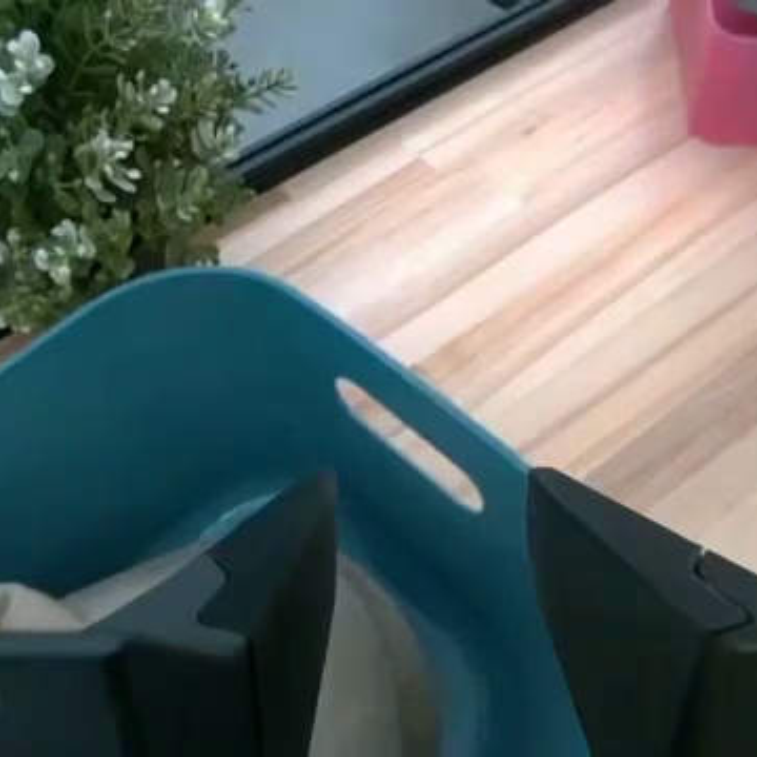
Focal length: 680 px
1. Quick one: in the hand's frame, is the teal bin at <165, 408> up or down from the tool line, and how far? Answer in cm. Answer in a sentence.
In the gripper's own frame, the vertical correction needed to align with the teal bin at <165, 408> is 3.6 cm down.
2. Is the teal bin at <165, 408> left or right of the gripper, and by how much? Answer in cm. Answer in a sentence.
With respect to the gripper tips, the lateral displacement of the teal bin at <165, 408> is 8.6 cm to the left.
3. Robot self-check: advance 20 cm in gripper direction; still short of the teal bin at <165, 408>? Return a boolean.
false
